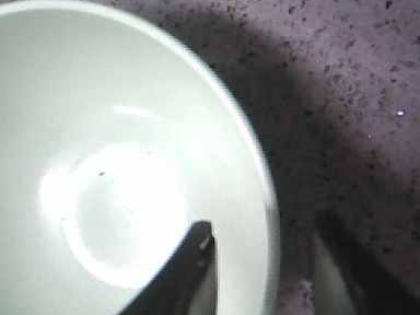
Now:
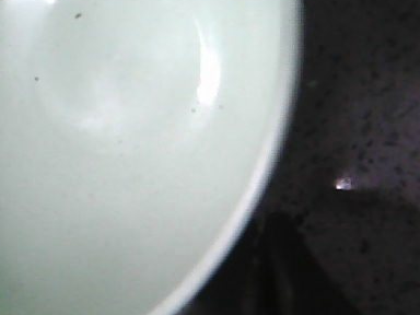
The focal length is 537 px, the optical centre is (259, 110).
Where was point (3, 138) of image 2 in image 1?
[34, 264]
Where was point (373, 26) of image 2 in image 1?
[319, 202]
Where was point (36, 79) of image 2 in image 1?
[61, 217]
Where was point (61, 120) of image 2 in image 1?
[79, 251]
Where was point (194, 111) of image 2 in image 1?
hidden
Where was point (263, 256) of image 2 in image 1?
on the gripper
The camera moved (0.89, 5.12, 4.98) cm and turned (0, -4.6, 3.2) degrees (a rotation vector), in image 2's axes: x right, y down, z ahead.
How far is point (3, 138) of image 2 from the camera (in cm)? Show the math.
Match in image 1: (34, 264)
Lens distortion: small
Without the rotation = (34, 264) rotated by (0, 4.6, -3.2) degrees = (92, 270)
Parallax in y = 270 - 138 = 132 px
Pixels from centre = 270 - 110 = 160 px
Depth = (focal length * move down - pixels from centre * move ahead) / parallax = (537 * 5.12 - 160 * 4.98) / 132 = (2749.44 - 796.8) / 132 = 1952.64 / 132 = 14.8 cm
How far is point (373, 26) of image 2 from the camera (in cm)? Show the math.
Match in image 1: (319, 202)
Lens distortion: small
Without the rotation = (319, 202) rotated by (0, 4.6, -3.2) degrees = (368, 198)
Parallax in y = 198 - 26 = 172 px
Pixels from centre = 198 - 110 = 88 px
Depth = (focal length * move down - pixels from centre * move ahead) / parallax = (537 * 5.12 - 88 * 4.98) / 172 = (2749.44 - 438.24) / 172 = 2311.2 / 172 = 13.4 cm
